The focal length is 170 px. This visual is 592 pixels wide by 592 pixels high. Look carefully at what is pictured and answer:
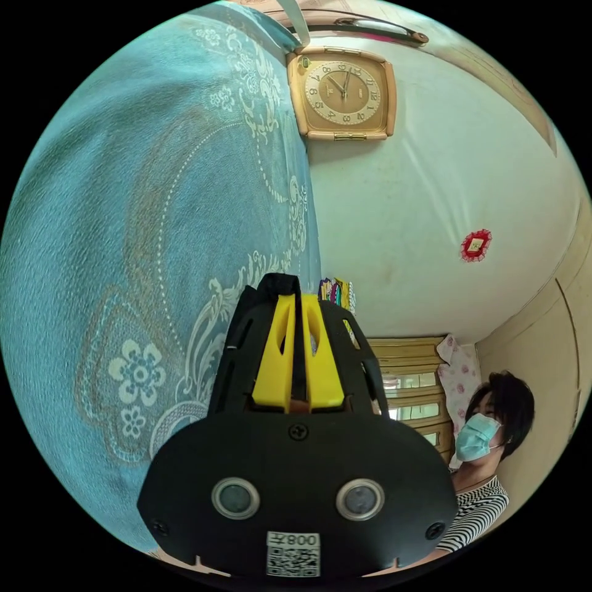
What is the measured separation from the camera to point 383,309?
1805 millimetres

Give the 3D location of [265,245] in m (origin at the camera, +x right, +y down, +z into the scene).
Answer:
(-0.063, -0.105, 0.314)

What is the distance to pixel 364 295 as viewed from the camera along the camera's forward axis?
5.377 ft

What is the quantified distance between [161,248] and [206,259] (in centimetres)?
5.6

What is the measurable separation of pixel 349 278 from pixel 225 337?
140.0 cm

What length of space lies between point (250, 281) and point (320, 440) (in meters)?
0.244

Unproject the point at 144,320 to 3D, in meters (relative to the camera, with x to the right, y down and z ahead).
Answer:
(-0.105, 0.013, 0.089)

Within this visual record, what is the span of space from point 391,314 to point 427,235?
113.7 cm

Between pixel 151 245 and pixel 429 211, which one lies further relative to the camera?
pixel 429 211

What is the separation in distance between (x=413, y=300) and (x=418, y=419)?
1678 mm

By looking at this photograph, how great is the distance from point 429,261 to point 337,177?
97.2cm

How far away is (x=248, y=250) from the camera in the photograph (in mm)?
248

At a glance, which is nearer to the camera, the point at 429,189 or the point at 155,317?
the point at 155,317

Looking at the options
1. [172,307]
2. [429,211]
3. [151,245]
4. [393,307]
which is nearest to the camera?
[151,245]

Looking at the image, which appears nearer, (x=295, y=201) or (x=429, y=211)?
(x=295, y=201)

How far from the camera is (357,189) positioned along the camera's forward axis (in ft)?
2.668

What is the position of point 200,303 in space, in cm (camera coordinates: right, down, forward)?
(-9.4, 0.2, 15.1)

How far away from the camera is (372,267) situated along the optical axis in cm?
130.6

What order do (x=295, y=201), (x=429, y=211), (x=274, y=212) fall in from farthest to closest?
(x=429, y=211)
(x=295, y=201)
(x=274, y=212)

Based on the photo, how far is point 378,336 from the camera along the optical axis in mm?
2442

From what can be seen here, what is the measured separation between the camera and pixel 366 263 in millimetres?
1277

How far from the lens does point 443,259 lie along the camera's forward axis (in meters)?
1.075

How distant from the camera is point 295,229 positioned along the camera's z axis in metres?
0.533
